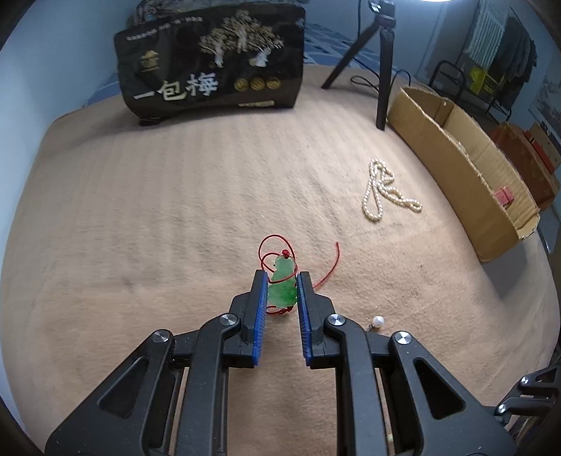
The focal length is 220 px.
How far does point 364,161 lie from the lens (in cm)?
22.7

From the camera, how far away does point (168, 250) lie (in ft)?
0.518

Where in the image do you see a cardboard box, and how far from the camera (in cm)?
[458,164], 17.7 cm

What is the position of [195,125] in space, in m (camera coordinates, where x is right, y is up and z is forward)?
(-0.107, 0.127, 0.238)

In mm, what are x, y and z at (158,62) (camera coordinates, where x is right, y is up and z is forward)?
(-146, 196, 176)

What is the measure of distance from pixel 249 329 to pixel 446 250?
0.208m

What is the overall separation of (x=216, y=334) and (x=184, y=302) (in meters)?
0.084

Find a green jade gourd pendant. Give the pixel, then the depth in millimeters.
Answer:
[282, 287], 122 millimeters

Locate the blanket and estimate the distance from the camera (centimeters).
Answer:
[172, 210], 17.6 centimeters

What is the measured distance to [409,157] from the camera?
0.244 m

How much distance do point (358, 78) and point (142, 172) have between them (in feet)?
1.439

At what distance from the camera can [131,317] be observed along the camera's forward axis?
127 mm

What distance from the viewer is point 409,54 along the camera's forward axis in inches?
48.72

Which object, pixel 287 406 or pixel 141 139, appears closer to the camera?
pixel 287 406

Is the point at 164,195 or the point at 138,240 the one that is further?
the point at 164,195

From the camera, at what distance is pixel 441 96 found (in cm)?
131.4

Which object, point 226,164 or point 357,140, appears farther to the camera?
point 357,140

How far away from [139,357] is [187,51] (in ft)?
0.930

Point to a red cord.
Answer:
(333,268)

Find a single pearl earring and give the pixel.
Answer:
[378,321]

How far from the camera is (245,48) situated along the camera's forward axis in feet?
0.623

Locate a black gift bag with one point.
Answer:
(211, 64)

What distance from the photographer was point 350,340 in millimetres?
68
